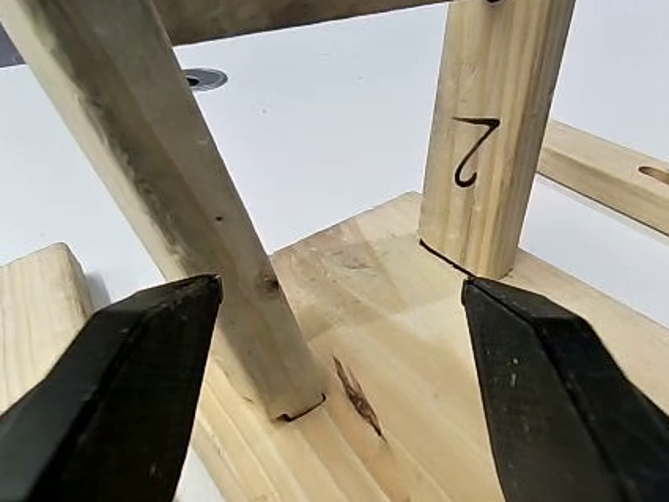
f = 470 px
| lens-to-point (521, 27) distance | 14.2 cm. |
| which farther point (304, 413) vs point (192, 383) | Point (304, 413). |
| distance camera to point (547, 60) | 14.6 cm. |
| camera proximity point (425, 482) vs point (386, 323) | Point (425, 482). |
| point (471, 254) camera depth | 17.9 cm. |
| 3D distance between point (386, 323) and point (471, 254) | 4.4 cm. |
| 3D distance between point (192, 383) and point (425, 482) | 6.9 cm. |
